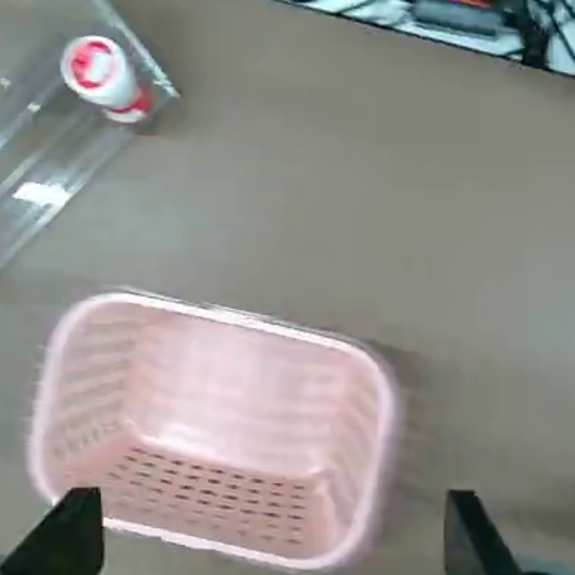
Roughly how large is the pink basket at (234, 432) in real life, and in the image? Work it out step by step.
True span ≈ 29.0 cm
Opposite edges: (40, 388), (387, 470)
Apparent span = √((387 − 40)² + (470 − 388)²) = 357 px
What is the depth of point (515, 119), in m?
0.640
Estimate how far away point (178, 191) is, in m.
0.644
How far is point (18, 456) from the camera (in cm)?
65.3
